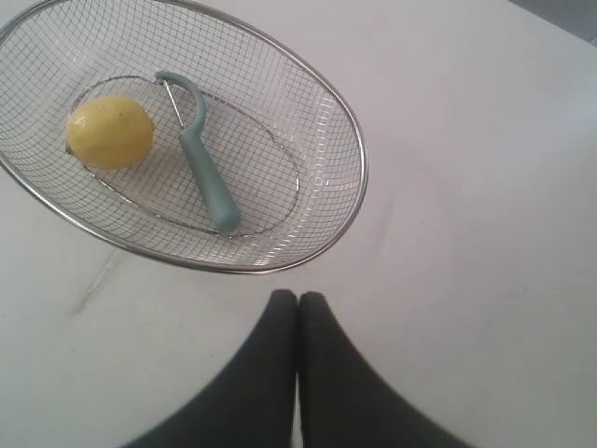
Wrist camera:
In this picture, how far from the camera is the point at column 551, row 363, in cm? 41.4 centimetres
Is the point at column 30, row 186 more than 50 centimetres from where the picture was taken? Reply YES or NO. NO
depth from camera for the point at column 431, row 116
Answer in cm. 48.9 centimetres
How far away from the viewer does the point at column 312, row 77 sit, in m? 0.403 metres
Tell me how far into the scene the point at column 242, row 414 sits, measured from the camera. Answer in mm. 66 millimetres
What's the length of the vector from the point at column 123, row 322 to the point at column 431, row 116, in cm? 35.7 centimetres
